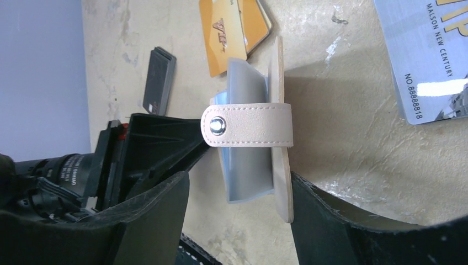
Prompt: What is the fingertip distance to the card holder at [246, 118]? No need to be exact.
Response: My estimate: 5 cm.

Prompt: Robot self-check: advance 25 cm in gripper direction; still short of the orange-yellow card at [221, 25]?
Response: No.

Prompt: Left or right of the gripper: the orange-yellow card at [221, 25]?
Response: Easy: left.

